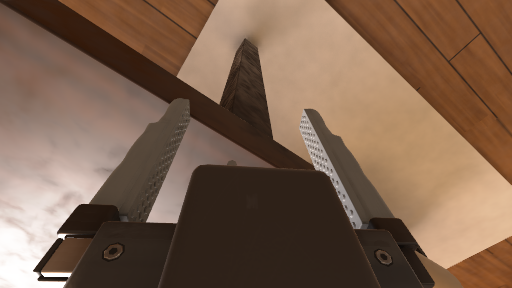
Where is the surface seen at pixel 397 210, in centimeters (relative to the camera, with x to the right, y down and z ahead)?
(82.6, 38.8, 133.4)

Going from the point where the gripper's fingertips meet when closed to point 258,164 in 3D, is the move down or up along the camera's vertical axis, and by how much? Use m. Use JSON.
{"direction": "down", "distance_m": 0.039}

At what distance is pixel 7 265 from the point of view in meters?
0.264

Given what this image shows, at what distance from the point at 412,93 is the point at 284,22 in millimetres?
620

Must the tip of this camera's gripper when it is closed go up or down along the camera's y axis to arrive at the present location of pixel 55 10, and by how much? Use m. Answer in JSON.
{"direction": "up", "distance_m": 0.072}

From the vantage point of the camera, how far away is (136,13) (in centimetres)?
80.8

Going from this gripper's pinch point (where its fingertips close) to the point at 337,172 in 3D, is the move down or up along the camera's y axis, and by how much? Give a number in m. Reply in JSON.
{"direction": "down", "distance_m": 0.035}

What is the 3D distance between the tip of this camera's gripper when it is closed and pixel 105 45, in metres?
0.116

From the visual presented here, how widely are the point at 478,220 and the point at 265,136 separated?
6.041 ft

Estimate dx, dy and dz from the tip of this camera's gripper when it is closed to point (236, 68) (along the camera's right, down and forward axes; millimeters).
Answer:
(-34, -137, 313)

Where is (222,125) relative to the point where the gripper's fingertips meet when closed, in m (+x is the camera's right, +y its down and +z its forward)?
(-0.021, 0.006, 0.024)

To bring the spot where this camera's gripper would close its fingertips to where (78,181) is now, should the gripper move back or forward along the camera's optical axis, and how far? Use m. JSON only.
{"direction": "forward", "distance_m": 0.035}

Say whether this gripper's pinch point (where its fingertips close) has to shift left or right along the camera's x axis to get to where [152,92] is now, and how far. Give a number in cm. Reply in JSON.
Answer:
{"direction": "left", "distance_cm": 6.7}

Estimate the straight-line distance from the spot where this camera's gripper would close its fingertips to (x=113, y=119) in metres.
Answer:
0.101

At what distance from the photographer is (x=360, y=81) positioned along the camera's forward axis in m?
0.936

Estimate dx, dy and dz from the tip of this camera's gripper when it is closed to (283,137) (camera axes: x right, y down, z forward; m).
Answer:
(0.135, -0.009, 0.897)

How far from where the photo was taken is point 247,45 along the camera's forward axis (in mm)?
733

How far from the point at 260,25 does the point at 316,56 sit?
24.2 centimetres

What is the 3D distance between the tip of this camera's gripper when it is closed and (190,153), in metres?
0.060

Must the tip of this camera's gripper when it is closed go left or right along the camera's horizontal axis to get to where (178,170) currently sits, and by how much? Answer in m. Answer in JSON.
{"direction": "left", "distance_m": 0.061}
